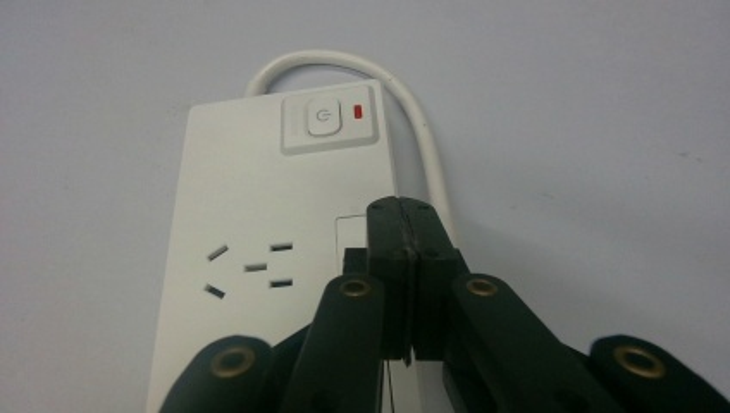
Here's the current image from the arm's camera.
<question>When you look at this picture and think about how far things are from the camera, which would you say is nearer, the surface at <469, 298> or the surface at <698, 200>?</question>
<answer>The surface at <469, 298>.</answer>
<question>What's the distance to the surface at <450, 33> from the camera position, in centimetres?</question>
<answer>19.5 cm.</answer>
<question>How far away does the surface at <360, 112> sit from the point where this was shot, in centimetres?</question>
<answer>14.7 cm.</answer>
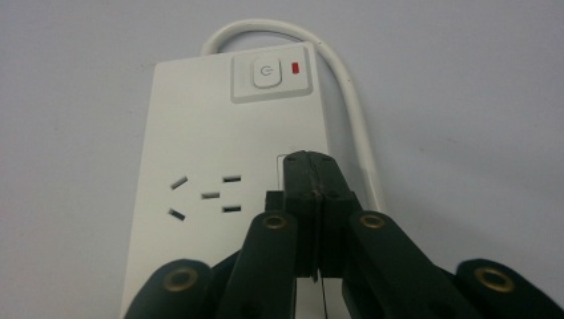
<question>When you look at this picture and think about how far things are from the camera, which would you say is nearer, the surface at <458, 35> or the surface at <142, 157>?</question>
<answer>The surface at <142, 157>.</answer>
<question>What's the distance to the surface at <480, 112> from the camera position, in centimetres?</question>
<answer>14.5 cm.</answer>
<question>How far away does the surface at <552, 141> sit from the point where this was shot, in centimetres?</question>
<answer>13.5 cm.</answer>
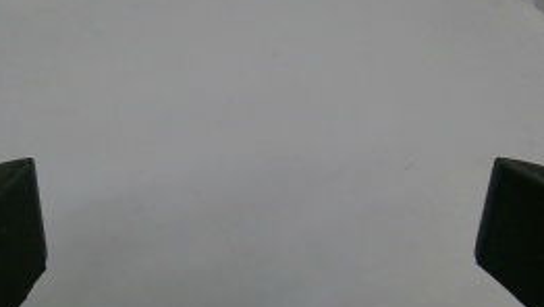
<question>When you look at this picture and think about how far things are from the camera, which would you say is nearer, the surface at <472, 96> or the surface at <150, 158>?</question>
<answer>The surface at <150, 158>.</answer>
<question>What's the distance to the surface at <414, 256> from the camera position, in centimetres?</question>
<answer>16.5 cm.</answer>
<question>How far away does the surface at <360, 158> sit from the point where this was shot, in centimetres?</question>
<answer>18.7 cm.</answer>
